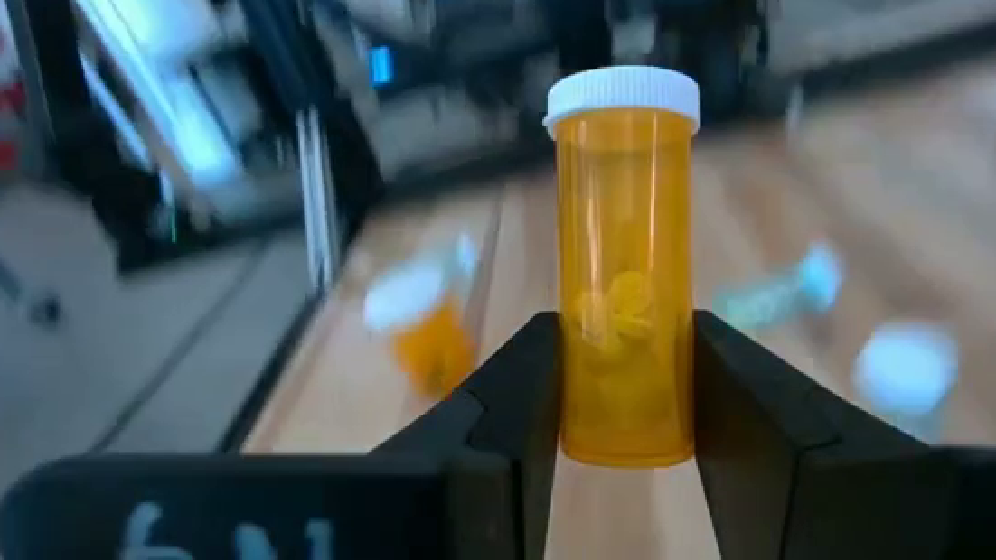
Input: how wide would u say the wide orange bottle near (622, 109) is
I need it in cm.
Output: 2.1 cm
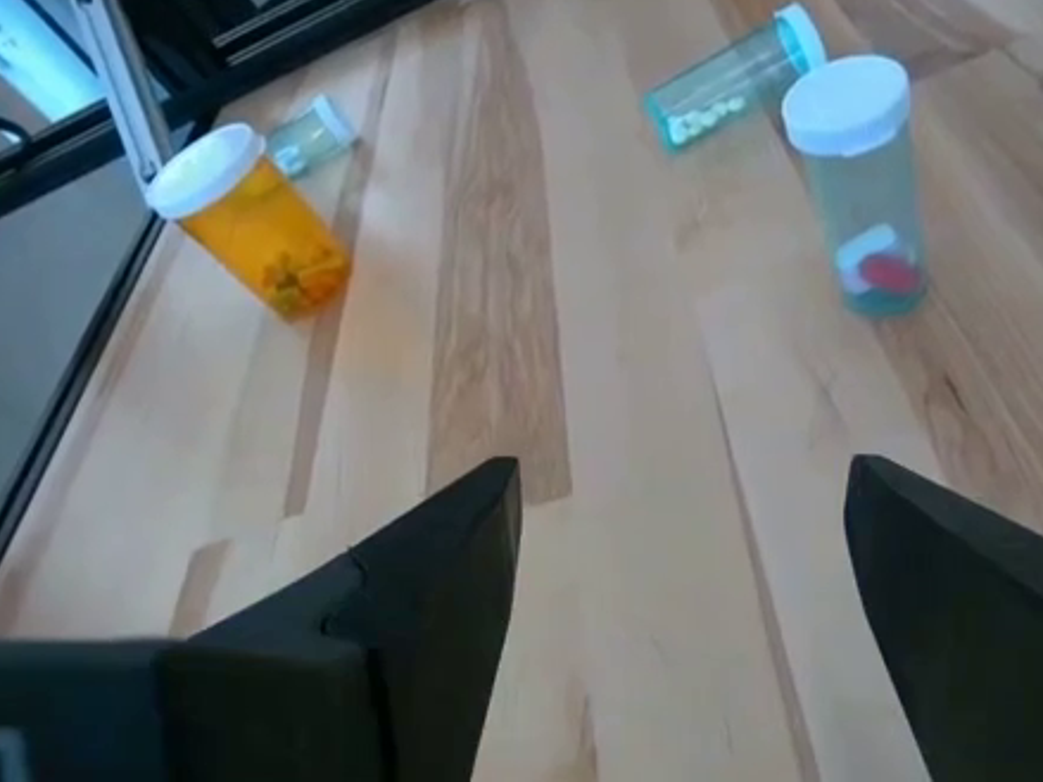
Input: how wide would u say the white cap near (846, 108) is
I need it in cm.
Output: 2.7 cm
